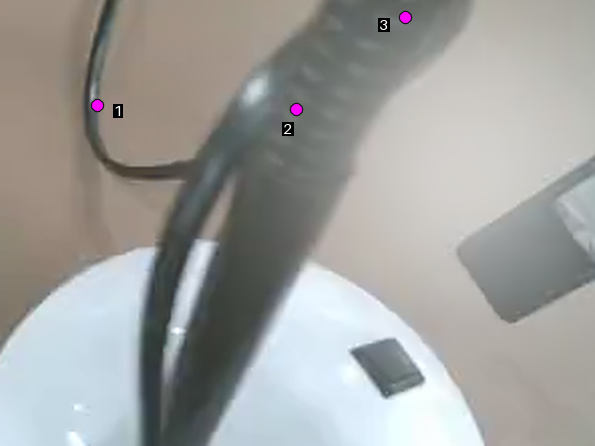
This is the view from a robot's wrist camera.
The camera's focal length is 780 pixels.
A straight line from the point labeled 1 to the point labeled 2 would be 8 in long.
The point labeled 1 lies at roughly 11 in from the camera.
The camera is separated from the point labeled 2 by 3 in.
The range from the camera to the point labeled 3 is 3 in.
